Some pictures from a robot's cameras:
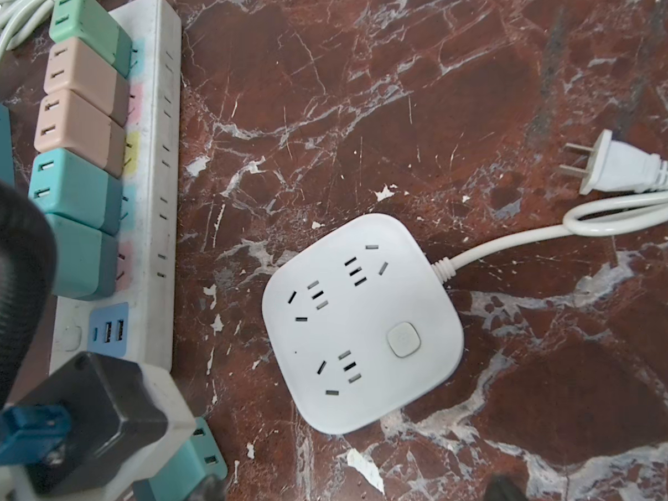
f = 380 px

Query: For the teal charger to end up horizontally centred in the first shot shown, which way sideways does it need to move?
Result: Right
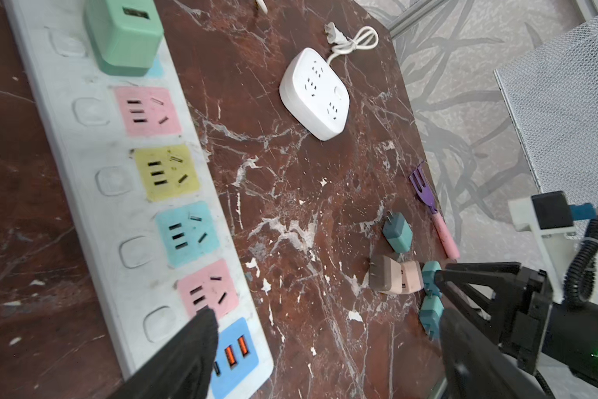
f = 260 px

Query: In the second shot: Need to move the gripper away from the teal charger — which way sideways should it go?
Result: Left
